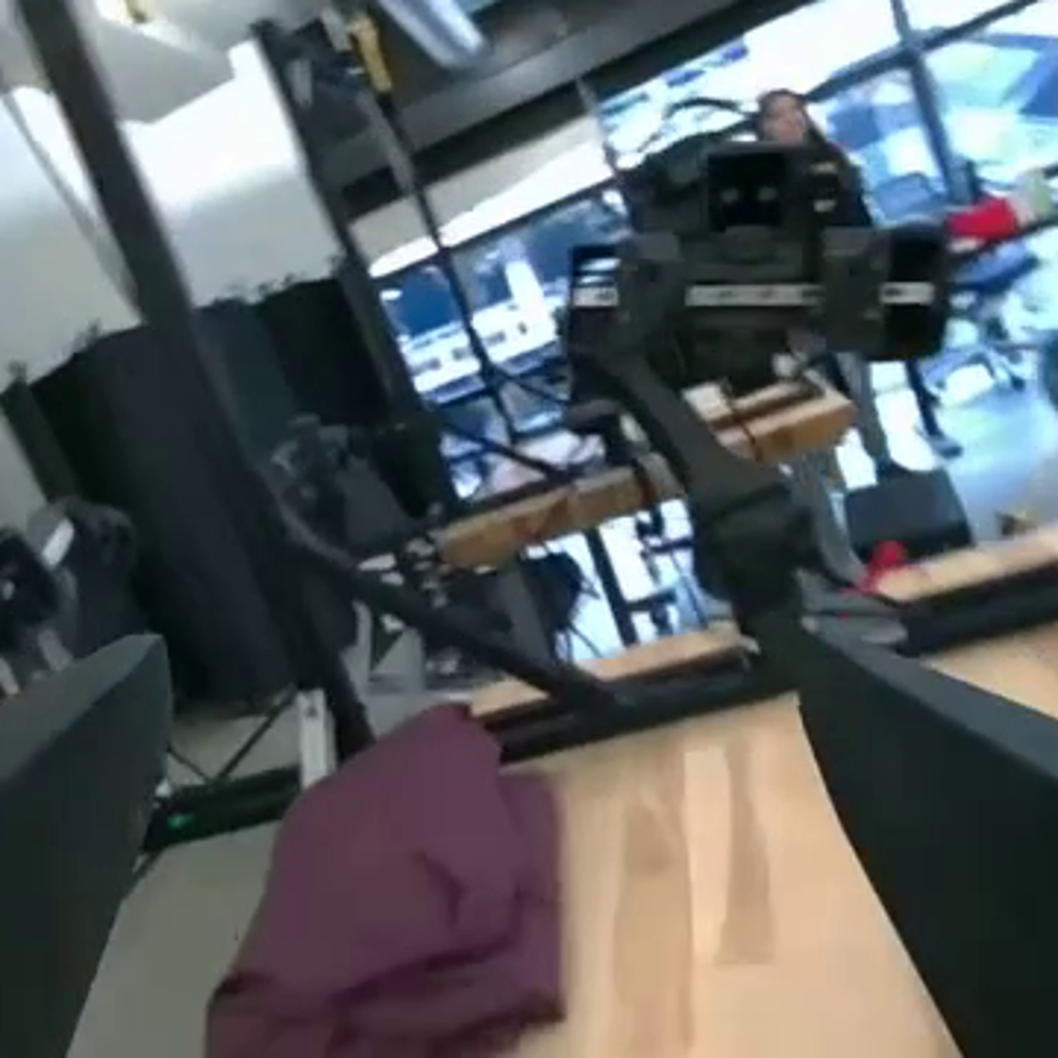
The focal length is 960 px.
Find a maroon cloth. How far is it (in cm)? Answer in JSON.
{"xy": [398, 965], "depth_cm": 47.5}
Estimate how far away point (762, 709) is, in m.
0.696
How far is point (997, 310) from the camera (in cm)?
350.6
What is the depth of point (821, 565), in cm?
71.3
